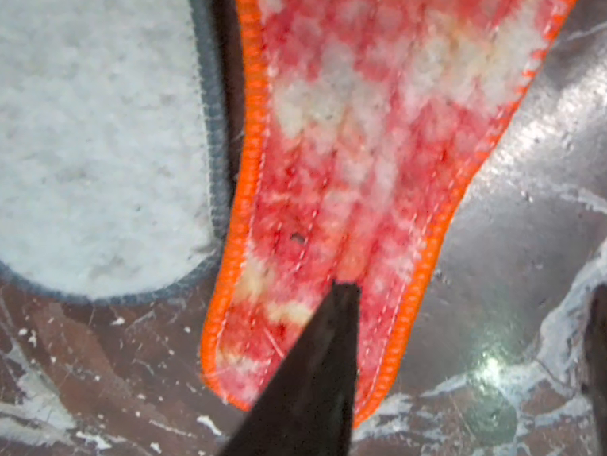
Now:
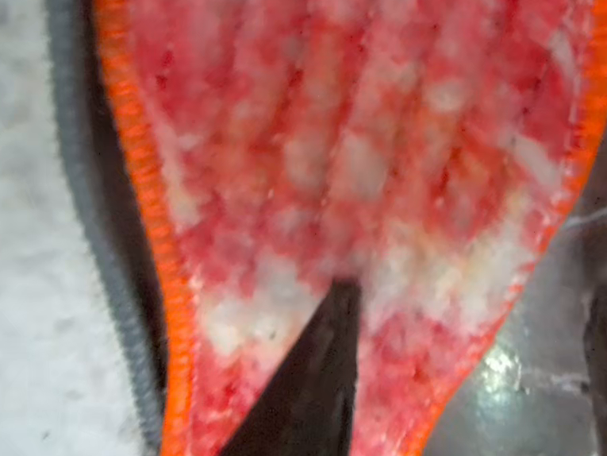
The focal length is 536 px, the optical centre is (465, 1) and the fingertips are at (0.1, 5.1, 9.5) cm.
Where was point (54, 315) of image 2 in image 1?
[161, 89]
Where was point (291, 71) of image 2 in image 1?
out of view
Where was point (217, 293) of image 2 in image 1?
[289, 76]
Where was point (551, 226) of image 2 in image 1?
[559, 15]
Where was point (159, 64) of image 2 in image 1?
out of view
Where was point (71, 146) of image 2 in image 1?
out of view
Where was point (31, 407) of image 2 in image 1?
[131, 177]
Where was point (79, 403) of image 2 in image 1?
[168, 180]
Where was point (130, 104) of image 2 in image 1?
out of view
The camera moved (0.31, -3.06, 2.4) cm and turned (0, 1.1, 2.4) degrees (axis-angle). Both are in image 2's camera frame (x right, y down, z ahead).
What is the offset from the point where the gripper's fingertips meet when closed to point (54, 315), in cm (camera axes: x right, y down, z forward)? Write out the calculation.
Same point in image 1: (161, 89)
Lens distortion: small
Without the rotation = (161, 89) rotated by (0, -1.1, -2.4) degrees = (151, 103)
Disparity in y = 103 − 315 = -212 px
Pixels from centre = 103 − 1 = 102 px
Depth = (focal length × move down − pixels from centre × move ahead) ÷ disparity = (536 × (-3.06) − 102 × 2.4) ÷ (-212) = (-1640.16 − 244.8) ÷ (-212) = -1884.96 ÷ (-212) = 8.9 cm
Right of the camera ≈ -6.8 cm
Down from the camera ≈ 4.9 cm
Offset = (right, down, depth) − fingertips = (-6.8, 4.9, 8.9) − (0.1, 5.1, 9.5) = (-6.9, -0.2, -0.6) cm
If I closed now, would that point be between the fingertips? no
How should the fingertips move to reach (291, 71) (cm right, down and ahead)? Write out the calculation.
Same point in image 1: out of view, so can't triangulate
Depth by eye ≈ 7.7 cm
Right of the camera = (x − centre x) × depth ÷ focal length = (291 − 465) × 7.7 ÷ 536 = -2.5 cm
Down from the camera = (y − centre y) × depth ÷ focal length = (71 − 1) × 7.7 ÷ 536 = 1.0 cm
Offset = (right, down, depth) − fingertips = (-2.5, 1.0, 7.7) − (0.1, 5.1, 9.5) = (-2.6, -4.1, -1.8) cm
If I closed now, would that point be between the fingertips? no
